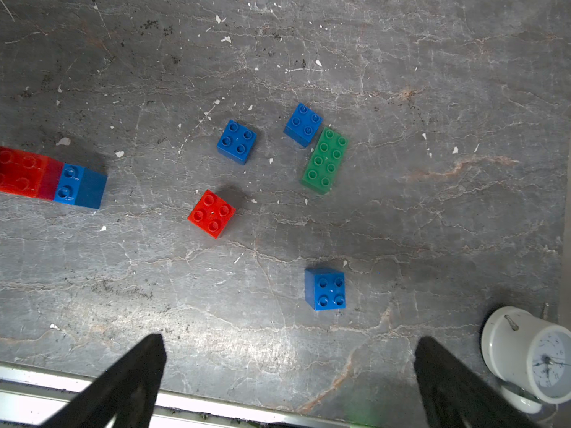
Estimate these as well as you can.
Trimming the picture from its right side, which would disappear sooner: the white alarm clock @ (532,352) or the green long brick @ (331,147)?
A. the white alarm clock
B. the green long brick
A
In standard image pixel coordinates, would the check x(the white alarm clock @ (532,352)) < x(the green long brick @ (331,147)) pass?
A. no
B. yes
A
